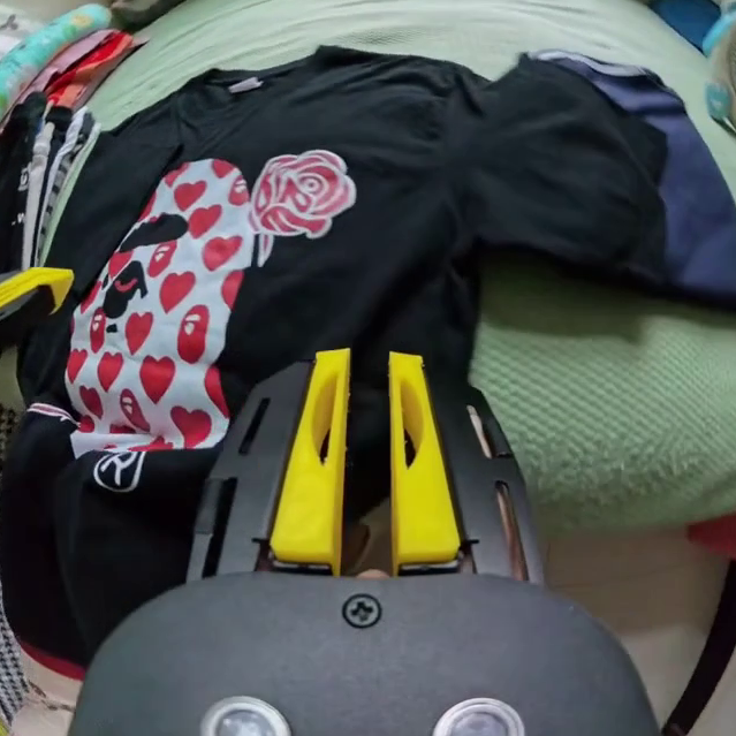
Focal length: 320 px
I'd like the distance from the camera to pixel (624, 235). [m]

0.168 metres.

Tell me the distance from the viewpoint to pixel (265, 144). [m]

0.284 metres.

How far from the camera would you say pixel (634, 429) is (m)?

0.179 metres.

